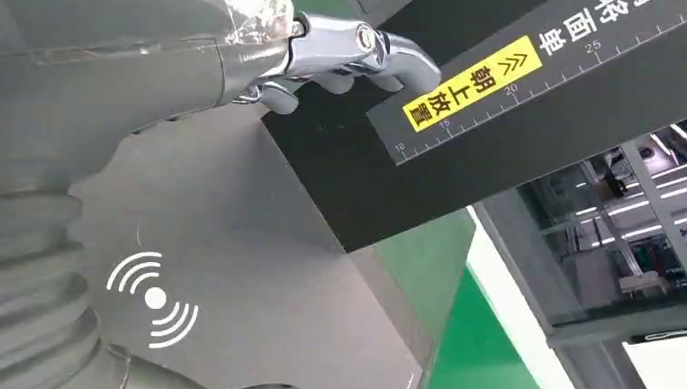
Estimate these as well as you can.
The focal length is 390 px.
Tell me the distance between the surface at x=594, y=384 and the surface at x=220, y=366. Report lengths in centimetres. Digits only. 334.0
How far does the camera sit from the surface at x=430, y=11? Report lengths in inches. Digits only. 10.4
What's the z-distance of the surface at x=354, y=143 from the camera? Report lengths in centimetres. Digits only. 33.2
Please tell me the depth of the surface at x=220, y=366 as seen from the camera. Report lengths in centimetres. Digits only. 24.6
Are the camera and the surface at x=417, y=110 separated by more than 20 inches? no
